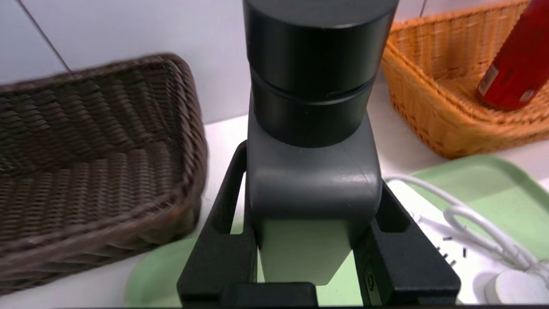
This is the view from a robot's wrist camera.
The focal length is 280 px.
(1) For the dark pump bottle at (313, 107) and the surface at (63, 294), which is farther from the camera? Answer in JSON.
Solution: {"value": "surface at (63, 294)"}
(2) What distance is the surface at (229, 19) from the camera at, in m? Round it. Answer in JSON.
Solution: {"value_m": 0.30}
(3) The surface at (76, 175) and the dark pump bottle at (313, 107): distance, in m? Round it. Answer in JSON.
Solution: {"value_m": 0.35}
